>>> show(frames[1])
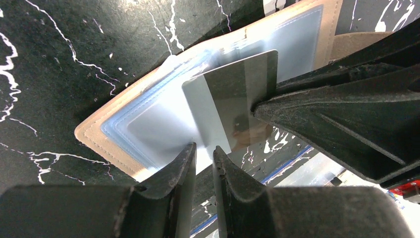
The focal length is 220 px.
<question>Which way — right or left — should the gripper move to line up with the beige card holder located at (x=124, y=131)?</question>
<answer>Left</answer>
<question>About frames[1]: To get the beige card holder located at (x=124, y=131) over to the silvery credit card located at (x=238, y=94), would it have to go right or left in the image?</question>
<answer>Right</answer>
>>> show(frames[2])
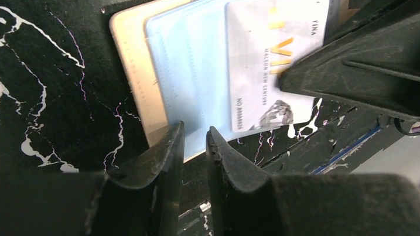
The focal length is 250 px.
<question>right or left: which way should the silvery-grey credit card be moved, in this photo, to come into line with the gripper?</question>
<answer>Left</answer>
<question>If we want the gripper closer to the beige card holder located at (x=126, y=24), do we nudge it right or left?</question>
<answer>Left</answer>
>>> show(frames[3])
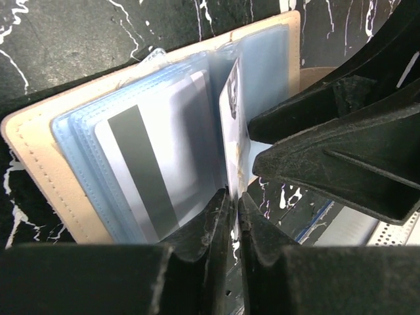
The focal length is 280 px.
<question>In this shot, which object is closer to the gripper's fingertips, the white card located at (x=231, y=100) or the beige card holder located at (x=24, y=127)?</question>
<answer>The white card</answer>
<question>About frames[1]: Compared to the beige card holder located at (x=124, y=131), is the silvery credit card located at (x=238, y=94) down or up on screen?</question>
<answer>Up</answer>
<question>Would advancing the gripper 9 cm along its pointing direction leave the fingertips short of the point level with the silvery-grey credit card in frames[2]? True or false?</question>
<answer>False</answer>
